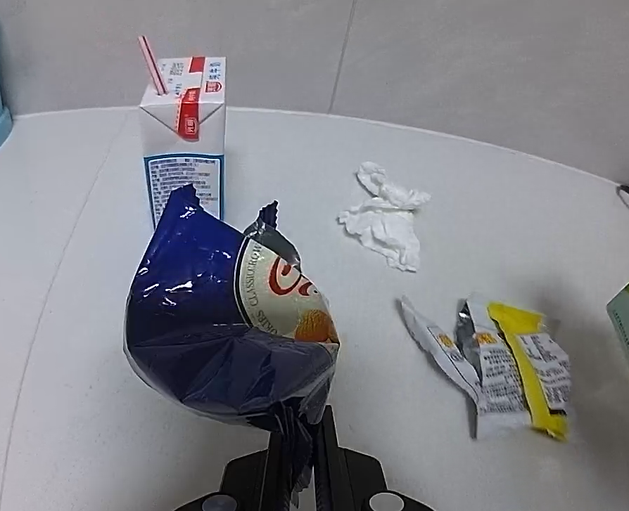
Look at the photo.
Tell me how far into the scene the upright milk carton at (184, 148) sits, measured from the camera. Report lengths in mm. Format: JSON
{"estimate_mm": 204}
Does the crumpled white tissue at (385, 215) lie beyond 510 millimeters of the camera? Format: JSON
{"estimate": false}
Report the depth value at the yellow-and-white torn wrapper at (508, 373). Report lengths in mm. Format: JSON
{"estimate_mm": 217}
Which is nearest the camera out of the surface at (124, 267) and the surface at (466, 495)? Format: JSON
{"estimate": "surface at (466, 495)"}
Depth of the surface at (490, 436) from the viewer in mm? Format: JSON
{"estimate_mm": 211}
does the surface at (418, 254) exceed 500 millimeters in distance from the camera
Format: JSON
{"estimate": false}
